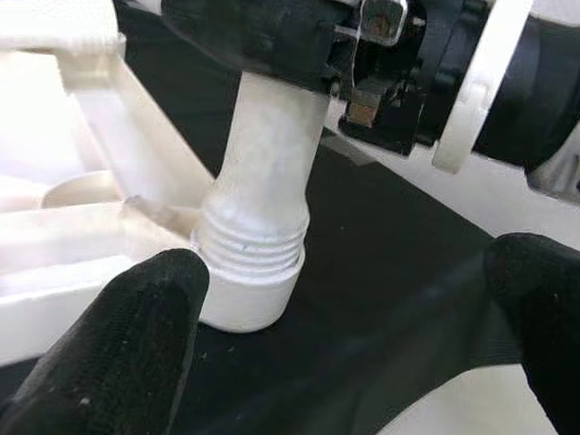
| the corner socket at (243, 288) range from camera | 9 in |
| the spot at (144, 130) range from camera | 15 in |
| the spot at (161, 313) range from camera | 3 in |
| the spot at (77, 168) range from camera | 12 in |
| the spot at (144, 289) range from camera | 3 in |
